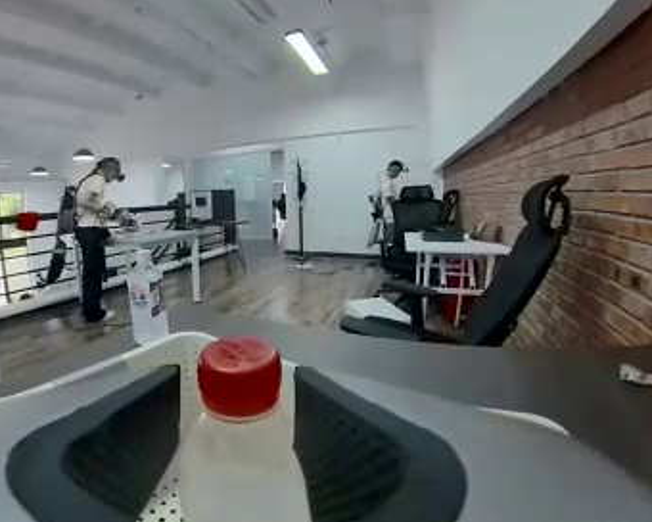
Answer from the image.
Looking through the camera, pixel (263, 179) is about 5.29 metres away.
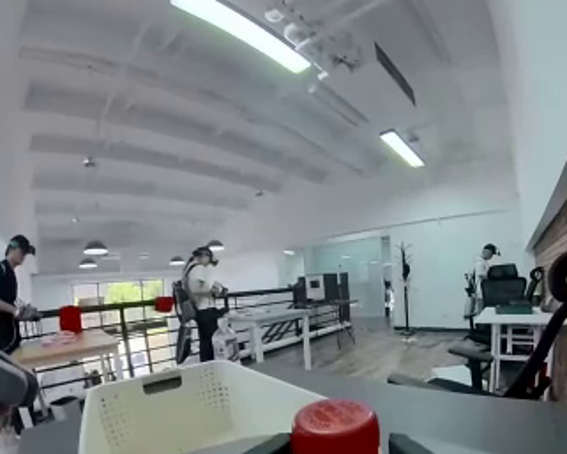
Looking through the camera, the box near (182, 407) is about 0.42 metres away.
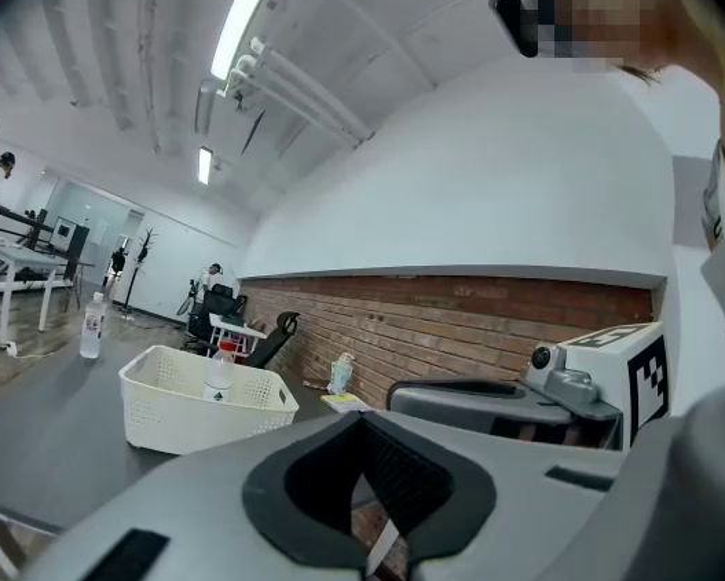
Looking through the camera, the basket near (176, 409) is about 0.25 metres away.
